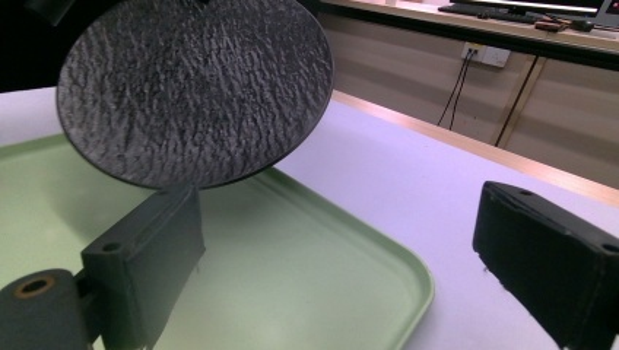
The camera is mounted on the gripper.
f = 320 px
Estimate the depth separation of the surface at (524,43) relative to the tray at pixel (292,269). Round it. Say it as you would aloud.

eighty-five centimetres

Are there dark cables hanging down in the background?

Yes, below the outlet.

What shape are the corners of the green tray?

The tray's visible corner is rounded.

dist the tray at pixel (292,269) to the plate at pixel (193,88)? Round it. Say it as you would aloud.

sixteen centimetres

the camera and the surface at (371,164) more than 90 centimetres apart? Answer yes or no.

no

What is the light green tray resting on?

A white tabletop.

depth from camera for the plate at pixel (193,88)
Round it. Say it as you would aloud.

twenty-six centimetres

